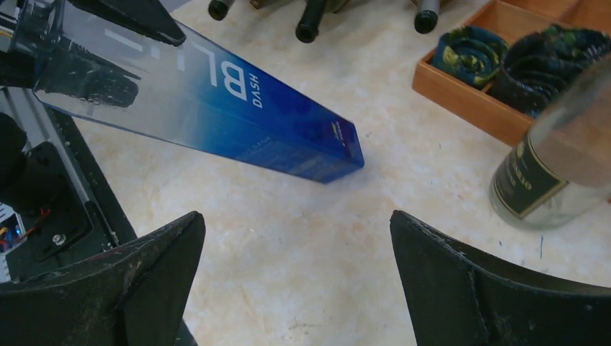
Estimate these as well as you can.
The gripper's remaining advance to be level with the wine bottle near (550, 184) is 7.8 centimetres.
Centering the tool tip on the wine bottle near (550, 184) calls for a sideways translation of 20.7 centimetres right.
